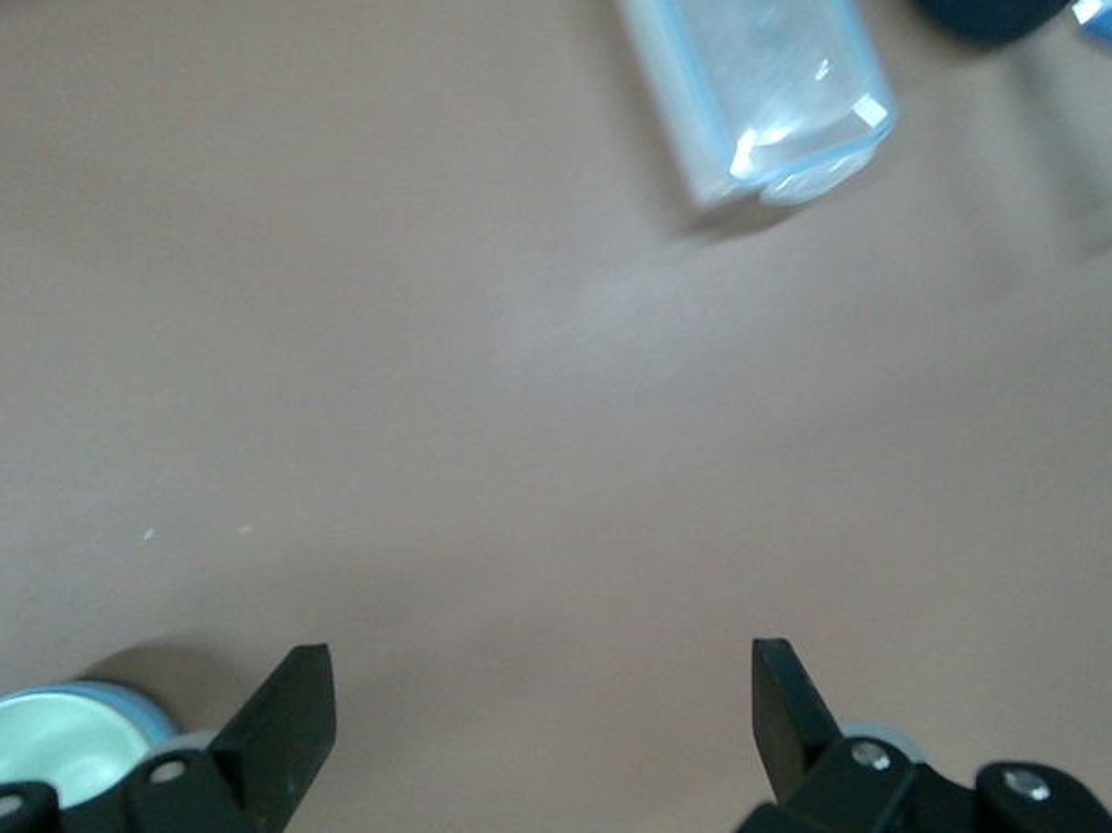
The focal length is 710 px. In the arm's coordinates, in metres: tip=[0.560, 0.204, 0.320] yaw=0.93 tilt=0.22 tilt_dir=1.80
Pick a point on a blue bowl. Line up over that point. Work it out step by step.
Blue bowl: at (114, 699)
Spot straight below the gripper: (504, 509)
Error right in the image ≈ -0.223 m
Error up in the image ≈ -0.097 m
Image right, in the arm's axes = (cos(yaw), sin(yaw)) = (cos(0.93), sin(0.93)) = (0.598, 0.802)
Image up, in the arm's axes = (-sin(yaw), cos(yaw)) = (-0.802, 0.598)
Move = error right × image right + error up × image up = -0.223 × (0.598, 0.802) + (-0.097) × (-0.802, 0.598) = (-0.056, -0.237) m
New position = tip + move = (0.560, 0.204) + (-0.056, -0.237) = (0.504, -0.033) m
Distance to move = √((-0.056)² + (-0.237)²) = 0.244 m
Lined up before moving (within 0.02 m)? 0.244 ≥ 0.02, so no
